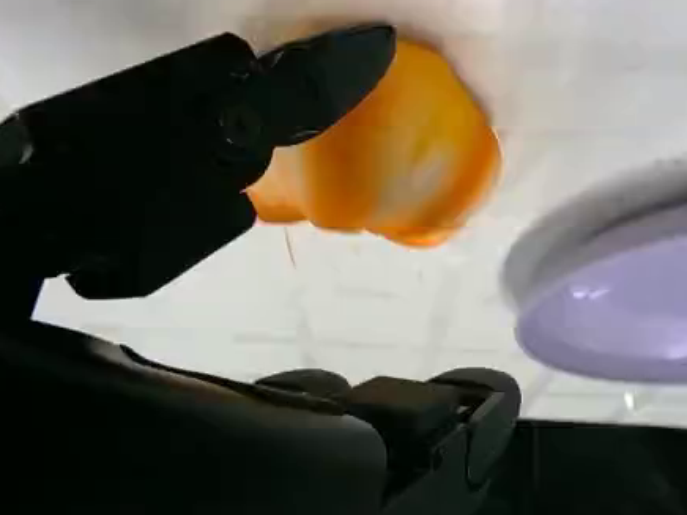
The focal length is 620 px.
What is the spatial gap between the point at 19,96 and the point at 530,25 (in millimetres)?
172

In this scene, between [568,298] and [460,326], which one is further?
[460,326]

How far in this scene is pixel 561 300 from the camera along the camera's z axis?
1.002ft

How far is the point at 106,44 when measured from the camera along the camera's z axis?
19.8 cm

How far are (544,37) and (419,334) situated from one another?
0.247 metres

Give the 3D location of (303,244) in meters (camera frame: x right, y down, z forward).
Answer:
(-0.019, -0.006, 0.304)

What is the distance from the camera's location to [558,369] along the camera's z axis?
345 mm

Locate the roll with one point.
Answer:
(394, 156)

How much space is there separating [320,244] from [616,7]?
0.570 ft

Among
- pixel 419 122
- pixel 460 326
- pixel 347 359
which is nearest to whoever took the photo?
pixel 419 122

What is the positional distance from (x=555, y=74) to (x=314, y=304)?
0.216m

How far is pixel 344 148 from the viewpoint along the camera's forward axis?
0.571 ft

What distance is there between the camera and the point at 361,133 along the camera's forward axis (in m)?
0.173

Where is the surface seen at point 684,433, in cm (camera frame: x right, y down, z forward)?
(54.1, 28.1, 92.2)

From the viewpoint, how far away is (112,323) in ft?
1.401

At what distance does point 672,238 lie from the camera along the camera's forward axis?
0.702 feet

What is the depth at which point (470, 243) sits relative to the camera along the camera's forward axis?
0.286 metres

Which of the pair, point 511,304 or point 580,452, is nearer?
point 511,304
